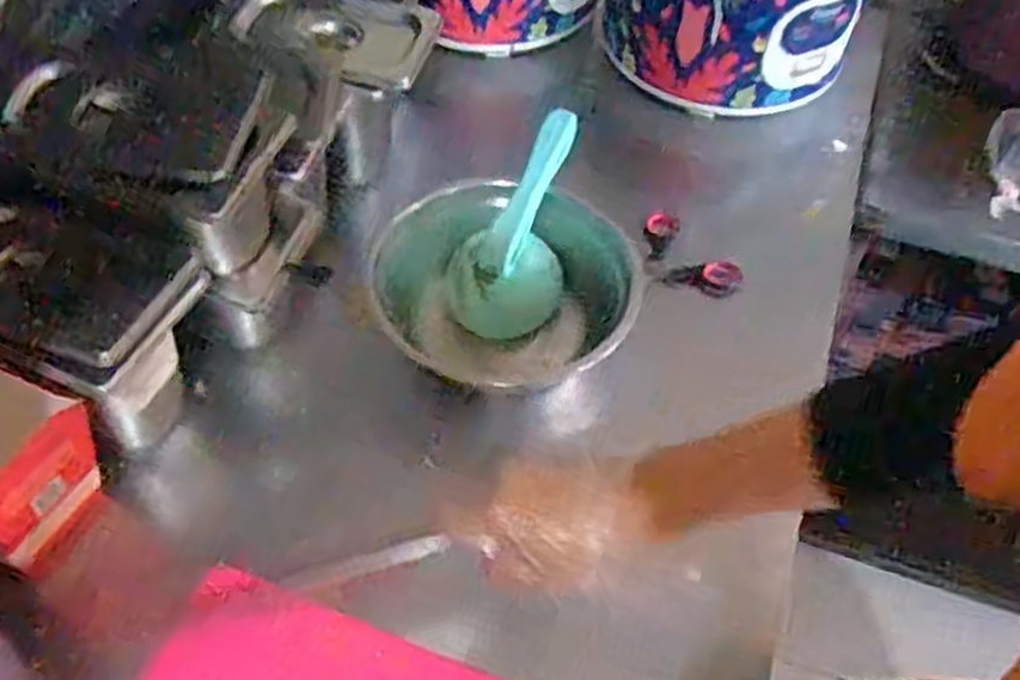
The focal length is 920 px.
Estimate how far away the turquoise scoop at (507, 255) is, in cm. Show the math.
Opposite edges: (552, 110), (532, 337)
True span ≈ 18.9 cm
Span in pixels = √((552 - 532)² + (337 - 110)²) = 228 px
Distance = focal length · true span / span in pixels = 920 · 18.9 / 228 = 76.3 cm
